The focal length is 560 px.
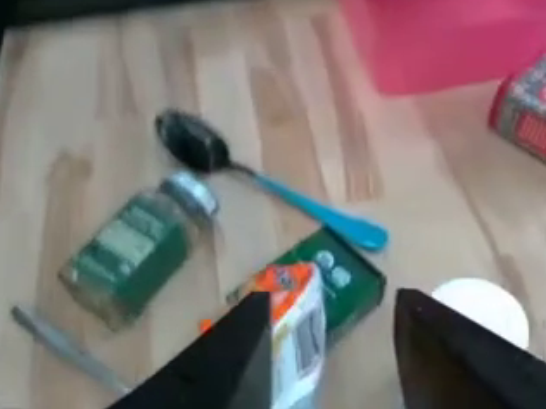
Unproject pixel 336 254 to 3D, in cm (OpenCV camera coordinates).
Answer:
(4.0, 3.1, 35.1)

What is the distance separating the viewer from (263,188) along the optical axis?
42.6 centimetres

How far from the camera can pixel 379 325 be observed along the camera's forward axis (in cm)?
35.2

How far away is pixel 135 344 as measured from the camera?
0.36 metres

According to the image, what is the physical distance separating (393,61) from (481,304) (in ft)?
0.84

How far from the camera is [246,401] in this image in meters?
0.07

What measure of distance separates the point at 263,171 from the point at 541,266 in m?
0.21

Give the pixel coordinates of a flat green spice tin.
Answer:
(329, 285)

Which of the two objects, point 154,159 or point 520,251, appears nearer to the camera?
point 520,251

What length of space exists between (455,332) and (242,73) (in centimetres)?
44.7

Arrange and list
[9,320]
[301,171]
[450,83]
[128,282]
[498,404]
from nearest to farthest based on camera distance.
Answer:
[498,404] → [128,282] → [9,320] → [301,171] → [450,83]

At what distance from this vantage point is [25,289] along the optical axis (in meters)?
0.39

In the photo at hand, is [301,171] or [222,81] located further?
[222,81]

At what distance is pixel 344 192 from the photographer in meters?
0.42

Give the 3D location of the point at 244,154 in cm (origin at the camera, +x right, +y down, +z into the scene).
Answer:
(-2.2, -3.9, 44.9)

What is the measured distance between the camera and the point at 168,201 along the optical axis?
0.37 metres

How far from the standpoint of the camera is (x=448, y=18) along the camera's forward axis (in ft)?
1.76

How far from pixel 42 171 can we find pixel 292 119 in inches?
8.05
